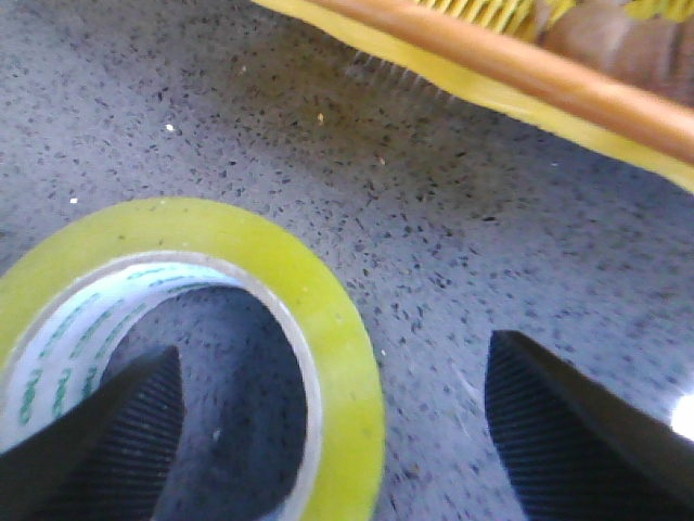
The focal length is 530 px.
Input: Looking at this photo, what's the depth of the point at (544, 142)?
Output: 19.3 centimetres
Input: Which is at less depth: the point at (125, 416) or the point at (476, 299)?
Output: The point at (125, 416)
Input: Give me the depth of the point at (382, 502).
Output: 17.2 centimetres
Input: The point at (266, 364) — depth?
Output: 18.6 centimetres
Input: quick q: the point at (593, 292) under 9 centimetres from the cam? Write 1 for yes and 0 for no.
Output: 0
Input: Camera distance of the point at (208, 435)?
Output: 18.2 centimetres
